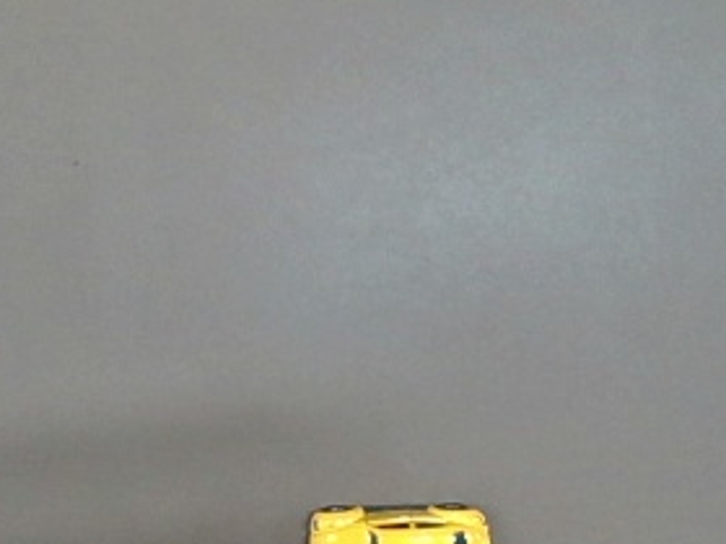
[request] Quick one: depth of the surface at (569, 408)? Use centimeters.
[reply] 60.8 cm
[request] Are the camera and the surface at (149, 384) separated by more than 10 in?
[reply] yes
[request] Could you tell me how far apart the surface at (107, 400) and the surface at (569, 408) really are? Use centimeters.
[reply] 27.9 cm
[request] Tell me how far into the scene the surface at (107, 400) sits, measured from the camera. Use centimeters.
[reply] 60.0 cm
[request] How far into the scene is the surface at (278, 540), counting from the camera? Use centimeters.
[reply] 60.2 cm
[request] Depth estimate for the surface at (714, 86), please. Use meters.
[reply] 0.612 m
